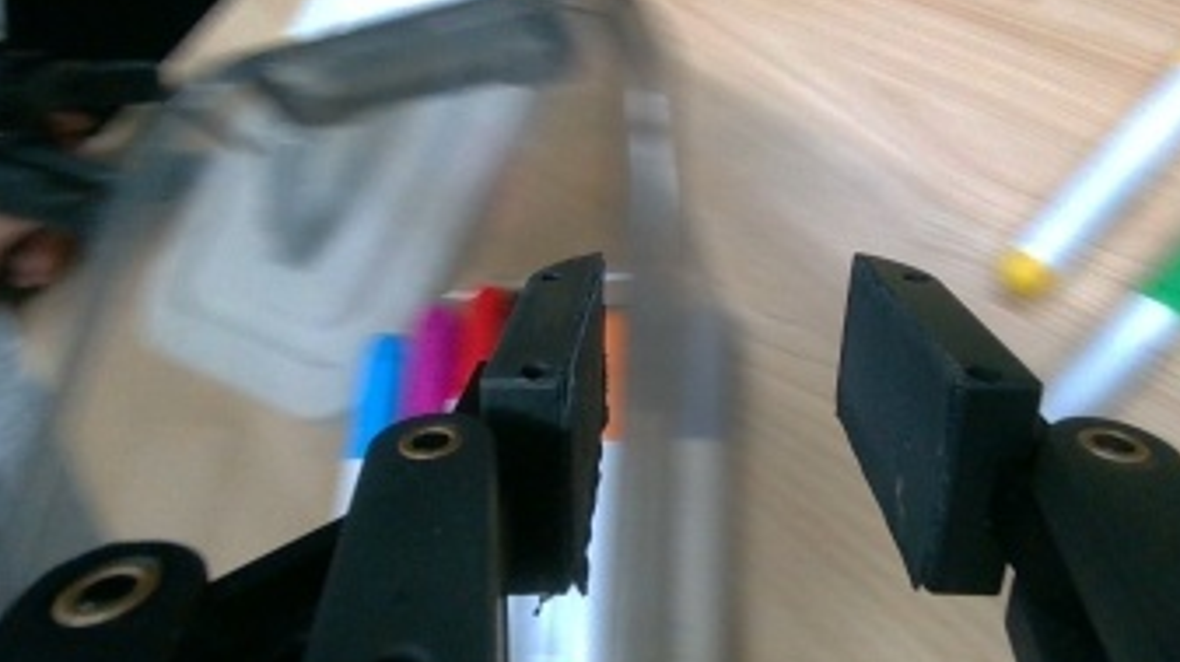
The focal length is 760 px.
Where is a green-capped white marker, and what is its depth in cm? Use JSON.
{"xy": [1150, 327], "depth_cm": 21.4}
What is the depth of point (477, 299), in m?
0.291
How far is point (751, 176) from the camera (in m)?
0.293
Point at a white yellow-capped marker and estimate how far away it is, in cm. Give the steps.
Location: (1167, 117)
Endpoints: (1133, 109), (1179, 152)
Size in the image = sqrt((1179 - 1133)^2 + (152 - 109)^2) = 63 px
Actual size: about 1.9 cm
Depth = focal length * actual size / size in the image = 760 * 1.9 / 63 = 22.9 cm
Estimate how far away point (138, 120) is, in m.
0.453
